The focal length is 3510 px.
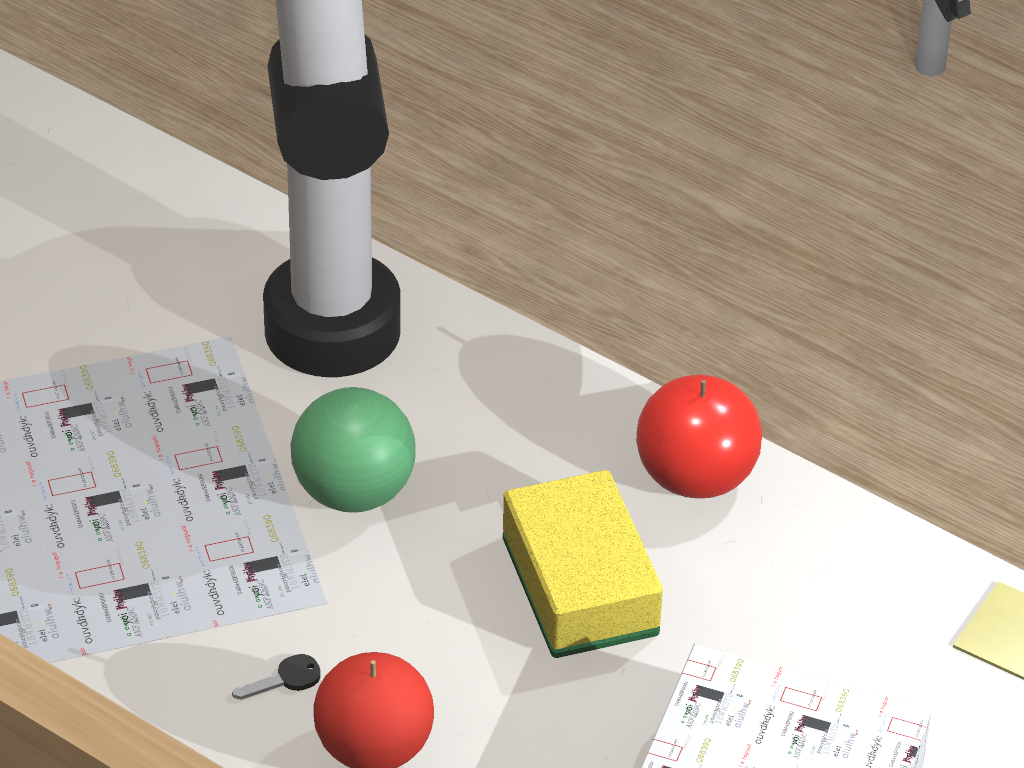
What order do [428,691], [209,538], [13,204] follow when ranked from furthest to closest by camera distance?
1. [13,204]
2. [209,538]
3. [428,691]

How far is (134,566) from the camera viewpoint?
185.3 cm

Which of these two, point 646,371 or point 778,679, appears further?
point 646,371

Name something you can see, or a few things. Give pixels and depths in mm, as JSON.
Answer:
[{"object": "ball", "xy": [353, 449], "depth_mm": 1838}]

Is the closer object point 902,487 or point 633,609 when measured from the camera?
point 633,609

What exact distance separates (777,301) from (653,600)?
118.7cm

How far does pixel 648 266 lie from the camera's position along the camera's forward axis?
9.827 feet

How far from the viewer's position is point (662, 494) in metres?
1.90

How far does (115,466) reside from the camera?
1.91 m

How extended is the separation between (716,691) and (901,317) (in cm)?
125.1

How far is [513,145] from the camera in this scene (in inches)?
122.23

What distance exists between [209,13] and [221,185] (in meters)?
1.18

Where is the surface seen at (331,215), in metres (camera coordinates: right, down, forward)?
(-0.097, -0.091, 1.890)

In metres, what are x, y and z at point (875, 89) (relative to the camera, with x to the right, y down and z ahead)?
(0.328, -0.266, 3.170)

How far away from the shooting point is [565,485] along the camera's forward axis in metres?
1.85

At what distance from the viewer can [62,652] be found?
5.937ft

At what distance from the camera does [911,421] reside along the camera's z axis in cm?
286.8

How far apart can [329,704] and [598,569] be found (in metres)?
0.17
